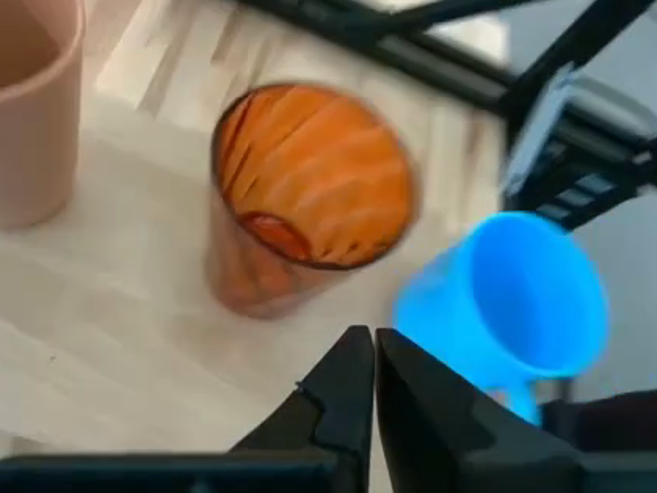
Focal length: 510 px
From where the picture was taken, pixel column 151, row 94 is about 49.9 centimetres away.
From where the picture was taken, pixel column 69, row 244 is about 27.7 centimetres away.
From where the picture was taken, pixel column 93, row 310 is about 26.8 centimetres away.
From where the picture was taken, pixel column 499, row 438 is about 6.0 centimetres away.
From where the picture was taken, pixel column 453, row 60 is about 65.7 centimetres away.
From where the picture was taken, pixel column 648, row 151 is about 67.6 centimetres away.
